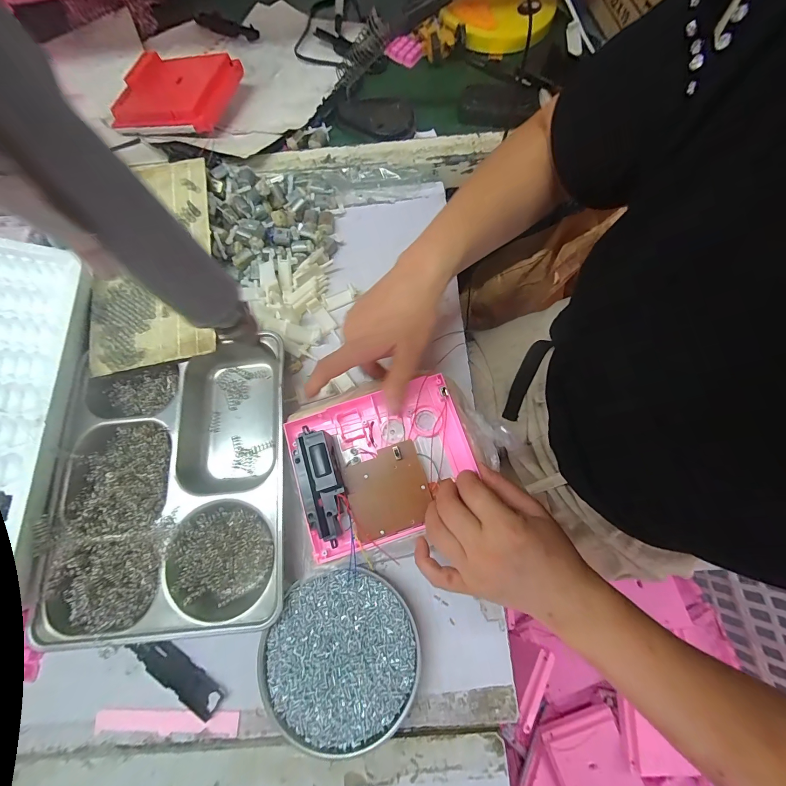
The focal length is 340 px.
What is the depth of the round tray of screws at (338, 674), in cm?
29.8
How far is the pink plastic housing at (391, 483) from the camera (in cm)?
31.3
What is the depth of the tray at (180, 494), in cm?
34.6
